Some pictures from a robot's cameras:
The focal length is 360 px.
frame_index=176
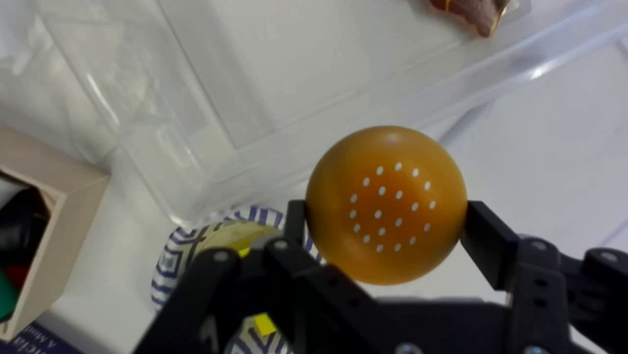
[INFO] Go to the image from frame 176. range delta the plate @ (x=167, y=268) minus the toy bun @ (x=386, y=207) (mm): 152
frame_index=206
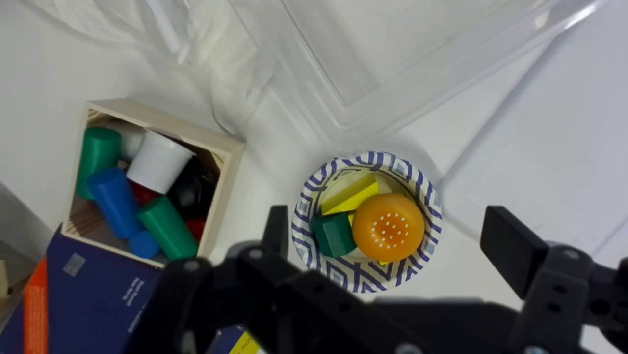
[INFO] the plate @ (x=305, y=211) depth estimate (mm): 359
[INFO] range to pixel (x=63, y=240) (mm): 357
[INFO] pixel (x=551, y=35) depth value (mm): 344
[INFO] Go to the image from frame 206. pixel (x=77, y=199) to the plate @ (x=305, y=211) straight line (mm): 206
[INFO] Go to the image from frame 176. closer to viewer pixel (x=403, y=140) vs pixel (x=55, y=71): pixel (x=403, y=140)
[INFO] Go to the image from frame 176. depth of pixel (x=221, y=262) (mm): 108
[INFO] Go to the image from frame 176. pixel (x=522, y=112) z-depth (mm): 318
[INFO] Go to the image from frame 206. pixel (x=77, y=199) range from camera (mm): 322
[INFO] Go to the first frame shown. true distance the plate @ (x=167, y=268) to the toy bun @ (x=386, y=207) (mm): 222
